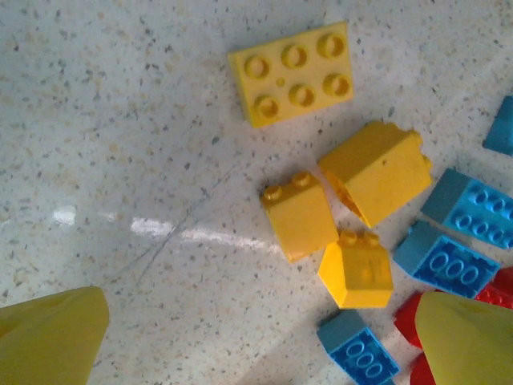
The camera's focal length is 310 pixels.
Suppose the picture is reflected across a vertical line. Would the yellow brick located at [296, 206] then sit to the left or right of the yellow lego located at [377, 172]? Right.
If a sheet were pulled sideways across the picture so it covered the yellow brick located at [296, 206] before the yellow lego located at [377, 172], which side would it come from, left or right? Left.
